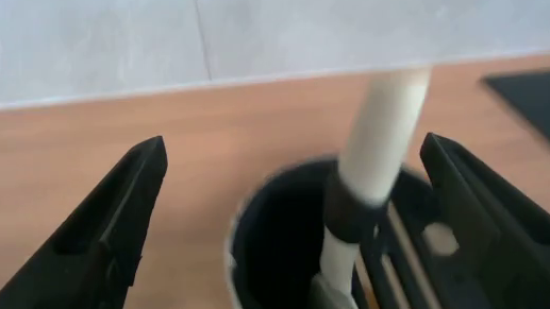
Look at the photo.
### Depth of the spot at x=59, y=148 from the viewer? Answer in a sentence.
The range from the camera to the spot at x=59, y=148 is 540 millimetres.

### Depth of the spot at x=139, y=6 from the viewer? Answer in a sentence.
The range from the camera to the spot at x=139, y=6 is 572 millimetres.

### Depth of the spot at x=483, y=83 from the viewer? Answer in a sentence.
The range from the camera to the spot at x=483, y=83 is 585 millimetres.

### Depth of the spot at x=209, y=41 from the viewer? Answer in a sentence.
The range from the camera to the spot at x=209, y=41 is 626 millimetres.

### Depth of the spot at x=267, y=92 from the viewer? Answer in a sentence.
The range from the camera to the spot at x=267, y=92 is 635 millimetres.

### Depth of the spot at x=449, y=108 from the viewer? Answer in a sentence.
The range from the camera to the spot at x=449, y=108 is 513 millimetres.

